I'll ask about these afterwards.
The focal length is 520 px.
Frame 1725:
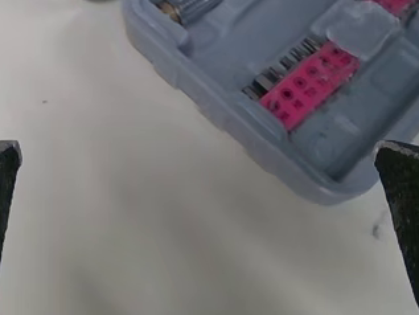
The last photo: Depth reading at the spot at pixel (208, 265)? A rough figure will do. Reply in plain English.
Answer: The distance from the camera to the spot at pixel (208, 265) is 0.18 m.
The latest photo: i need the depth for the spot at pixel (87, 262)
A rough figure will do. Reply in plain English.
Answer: The distance from the camera to the spot at pixel (87, 262) comes out to 0.17 m.
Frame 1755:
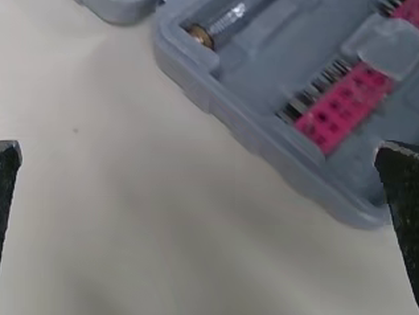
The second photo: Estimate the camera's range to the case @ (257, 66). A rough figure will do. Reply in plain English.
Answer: The case @ (257, 66) is at a depth of 0.22 m.
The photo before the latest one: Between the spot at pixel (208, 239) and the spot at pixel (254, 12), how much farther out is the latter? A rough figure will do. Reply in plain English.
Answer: The front-to-back separation from the spot at pixel (208, 239) back to the spot at pixel (254, 12) is 0.04 m.
